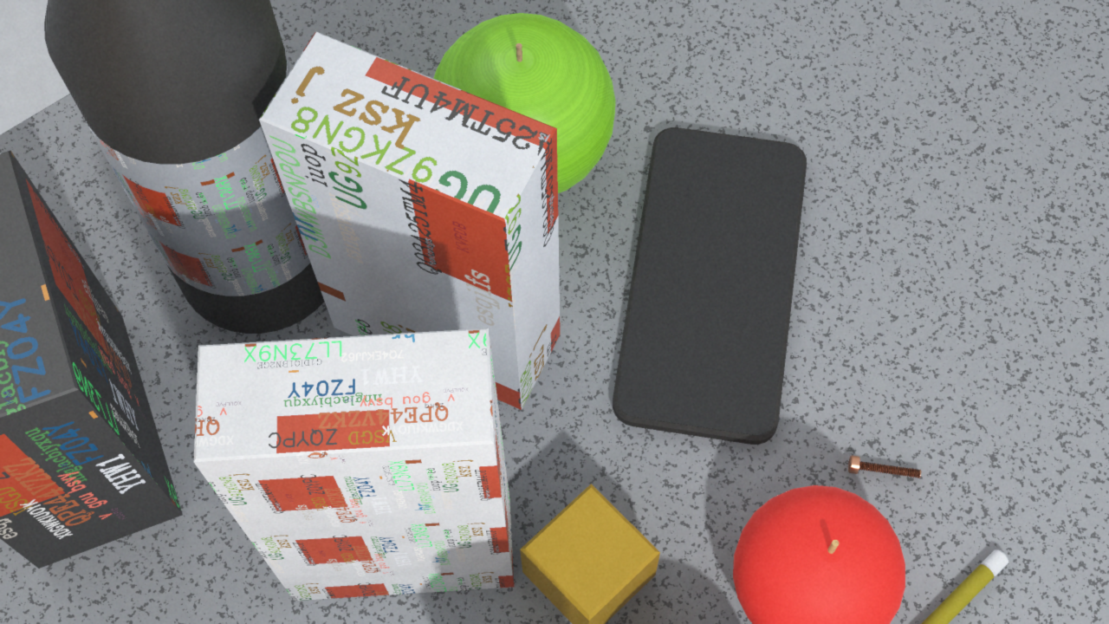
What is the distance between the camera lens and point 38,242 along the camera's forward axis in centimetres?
51.9

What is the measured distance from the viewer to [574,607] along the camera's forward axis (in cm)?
57.4

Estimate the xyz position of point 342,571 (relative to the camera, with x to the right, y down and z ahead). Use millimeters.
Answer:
(-81, 100, 573)

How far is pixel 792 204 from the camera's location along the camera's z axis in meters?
0.68

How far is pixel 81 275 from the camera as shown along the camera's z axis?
588 mm

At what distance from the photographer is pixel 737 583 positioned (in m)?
0.58

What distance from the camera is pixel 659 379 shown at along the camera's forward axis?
0.64m

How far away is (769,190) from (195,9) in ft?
0.97

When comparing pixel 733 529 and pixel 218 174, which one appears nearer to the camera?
pixel 218 174

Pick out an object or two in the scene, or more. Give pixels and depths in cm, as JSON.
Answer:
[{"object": "phone", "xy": [712, 287], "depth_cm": 65.8}, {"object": "block", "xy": [589, 560], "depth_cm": 57.8}]

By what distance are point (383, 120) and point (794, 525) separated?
0.709ft

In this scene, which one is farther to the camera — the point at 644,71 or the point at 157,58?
the point at 644,71

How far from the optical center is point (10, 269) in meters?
0.51

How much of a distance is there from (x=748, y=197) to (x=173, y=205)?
261 mm

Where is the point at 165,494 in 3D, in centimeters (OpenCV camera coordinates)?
(-15.6, 7.3, 60.0)

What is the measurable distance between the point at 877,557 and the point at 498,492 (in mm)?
157

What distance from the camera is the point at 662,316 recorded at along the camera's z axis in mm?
653

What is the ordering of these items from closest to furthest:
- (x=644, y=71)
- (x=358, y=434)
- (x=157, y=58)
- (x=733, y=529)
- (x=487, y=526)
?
(x=358, y=434) → (x=157, y=58) → (x=487, y=526) → (x=733, y=529) → (x=644, y=71)
